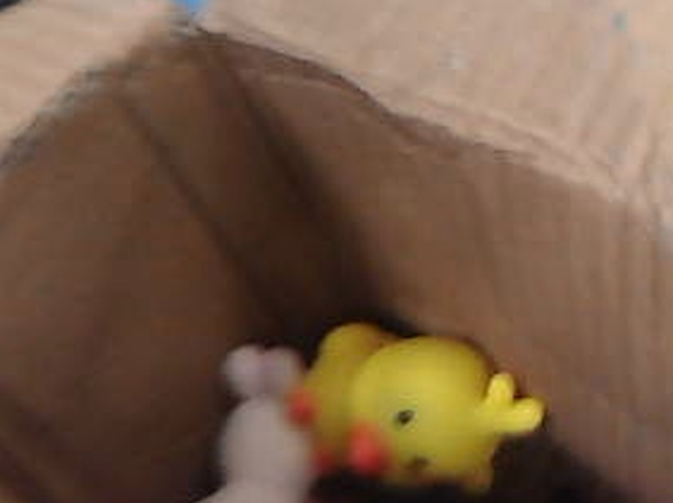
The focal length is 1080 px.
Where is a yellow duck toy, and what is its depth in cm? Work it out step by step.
Pixel: (430, 411)
Edges: (350, 407), (540, 419)
Span in pixels = √((540 − 350)² + (419 − 407)²) = 190 px
Physical span ≈ 4.6 cm
Distance from the camera = focal length × physical span ÷ span in pixels = 1080 × 4.6 ÷ 190 = 26.1 cm
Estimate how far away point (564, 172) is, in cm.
17.4
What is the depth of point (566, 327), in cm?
21.0
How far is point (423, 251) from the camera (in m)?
0.230
